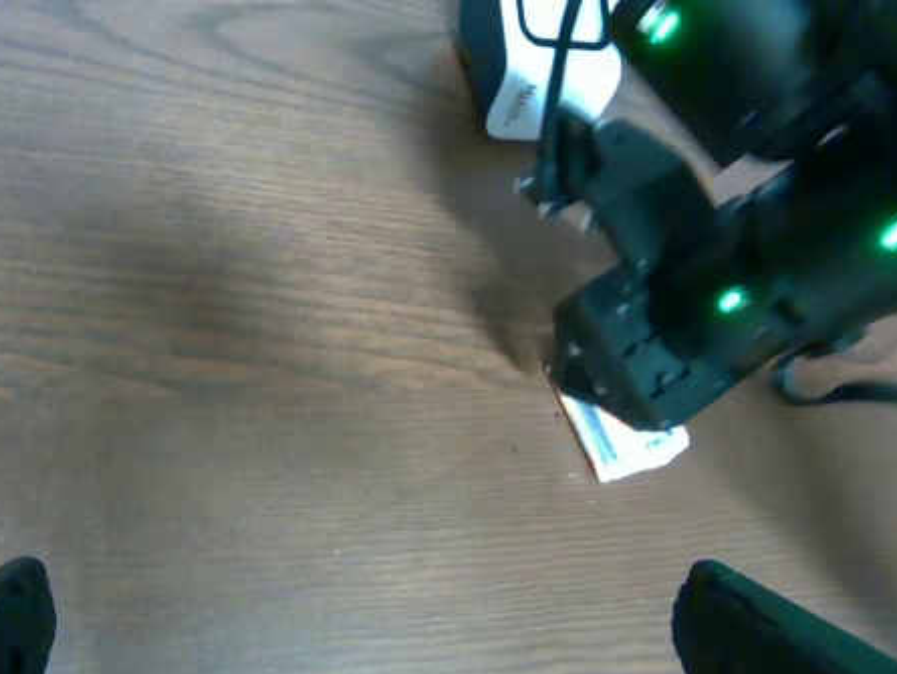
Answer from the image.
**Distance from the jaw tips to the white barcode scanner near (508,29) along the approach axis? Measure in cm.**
The white barcode scanner near (508,29) is 37.6 cm ahead.

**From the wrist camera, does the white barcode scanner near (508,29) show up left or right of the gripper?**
Should be right.

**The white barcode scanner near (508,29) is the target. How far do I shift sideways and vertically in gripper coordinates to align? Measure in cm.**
The in-plane displacement from the gripper axis to the white barcode scanner near (508,29) amounts to 8.8 cm to the right and 8.1 cm up.

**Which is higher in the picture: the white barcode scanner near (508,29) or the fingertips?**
The white barcode scanner near (508,29) is higher in the picture.

